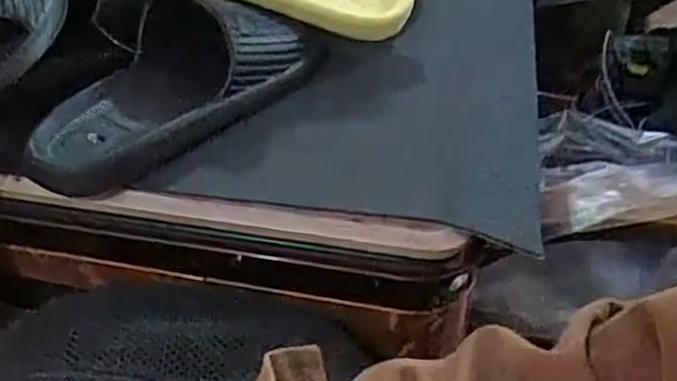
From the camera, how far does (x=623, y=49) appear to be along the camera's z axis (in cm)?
101.3

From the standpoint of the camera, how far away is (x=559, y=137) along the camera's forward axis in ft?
2.763

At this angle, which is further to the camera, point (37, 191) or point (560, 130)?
point (560, 130)

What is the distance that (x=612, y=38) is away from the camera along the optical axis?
1071 millimetres

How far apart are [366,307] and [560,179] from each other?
308 millimetres

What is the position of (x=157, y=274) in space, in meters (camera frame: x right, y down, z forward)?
(-0.118, 0.055, 0.465)

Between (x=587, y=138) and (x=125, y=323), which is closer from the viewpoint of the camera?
(x=125, y=323)

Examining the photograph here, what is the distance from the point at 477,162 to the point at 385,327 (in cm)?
25.1

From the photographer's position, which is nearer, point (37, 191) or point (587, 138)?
point (37, 191)

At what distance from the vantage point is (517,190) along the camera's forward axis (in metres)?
0.683

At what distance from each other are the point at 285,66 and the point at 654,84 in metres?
0.616

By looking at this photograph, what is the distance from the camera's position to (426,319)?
1.468ft

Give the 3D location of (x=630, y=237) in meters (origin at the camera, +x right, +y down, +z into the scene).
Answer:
(0.247, 0.039, 0.664)

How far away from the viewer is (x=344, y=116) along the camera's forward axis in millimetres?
583

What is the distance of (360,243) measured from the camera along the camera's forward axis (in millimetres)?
424

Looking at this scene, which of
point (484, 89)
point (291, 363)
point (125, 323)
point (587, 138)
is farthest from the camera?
point (587, 138)

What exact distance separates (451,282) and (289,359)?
0.115m

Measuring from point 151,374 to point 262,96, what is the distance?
0.223m

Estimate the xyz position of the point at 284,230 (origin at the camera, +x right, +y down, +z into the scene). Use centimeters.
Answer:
(-3.3, 2.4, 42.8)

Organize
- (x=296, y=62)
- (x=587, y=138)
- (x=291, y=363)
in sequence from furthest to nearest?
(x=587, y=138) > (x=296, y=62) > (x=291, y=363)

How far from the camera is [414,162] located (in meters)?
0.641

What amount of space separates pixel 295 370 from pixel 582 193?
0.399 meters

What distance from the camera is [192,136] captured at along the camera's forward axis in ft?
1.564
